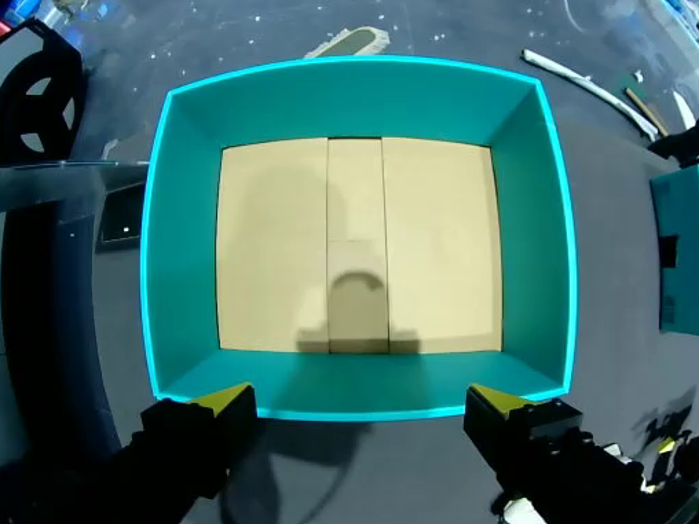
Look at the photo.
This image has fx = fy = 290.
Query: What's the camera depth reading for the spot at (174, 314)? No need to be exact.
Result: Roughly 0.25 meters.
Query: Depth to the spot at (414, 154), please. No need to be exact.
Result: It's about 0.34 meters away.
Query: From this vantage point, how far off is the spot at (242, 143)? No need to be exact.
Result: I'd say 0.34 meters.
Query: What's the range from the camera to the spot at (332, 79)? No need to be exact.
Result: Looks like 0.23 meters.
Query: Depth reading at the spot at (343, 216)? No need to be exact.
Result: About 0.34 meters from the camera.
